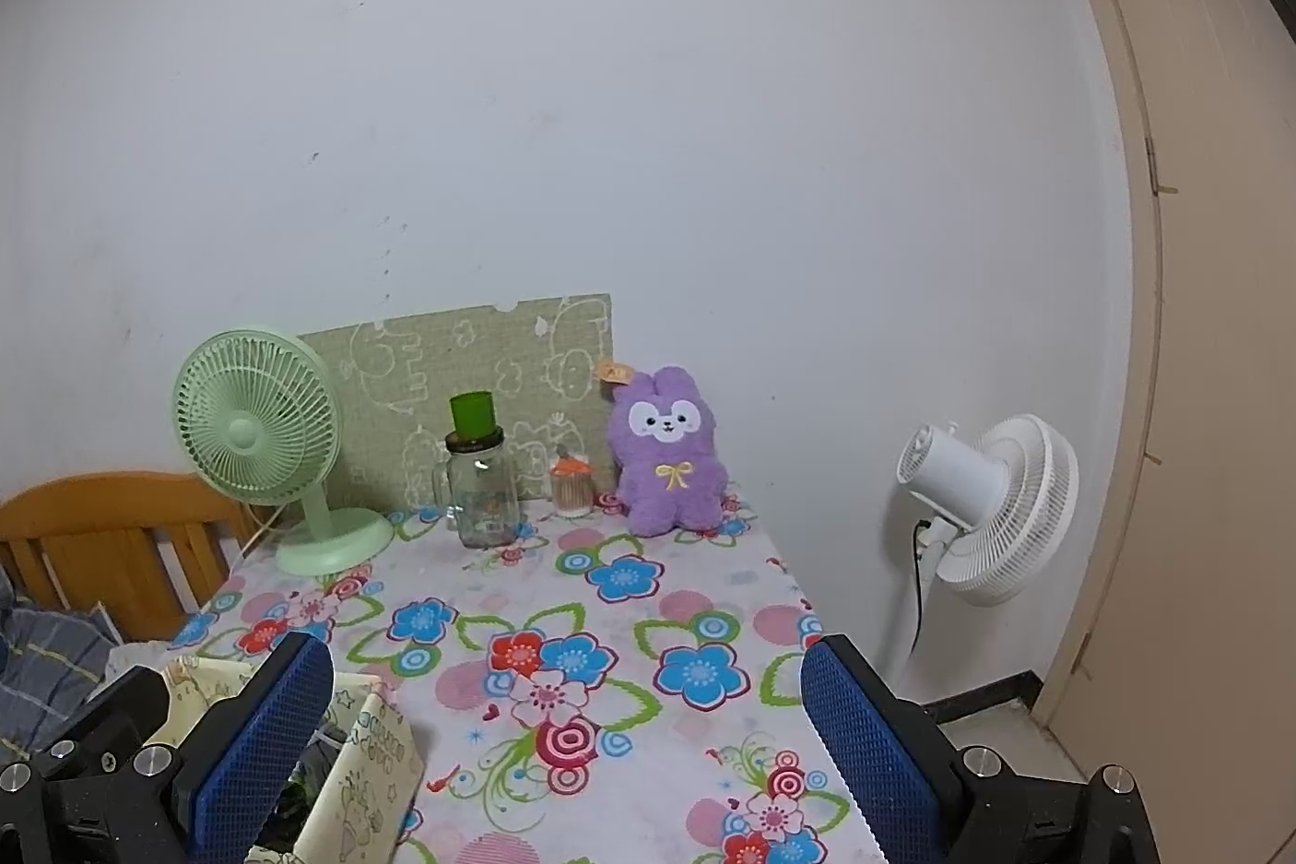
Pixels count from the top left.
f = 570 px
Query: narrower than 30 cm, the purple plush rabbit?
Result: yes
Query: What's the depth of the white fan in this frame? Answer in centimeters.
Result: That's 60.8 cm.
Query: What is the distance between the camera and the pale yellow cartoon-print box? Answer in centimeters.
Result: Around 25.8 cm.
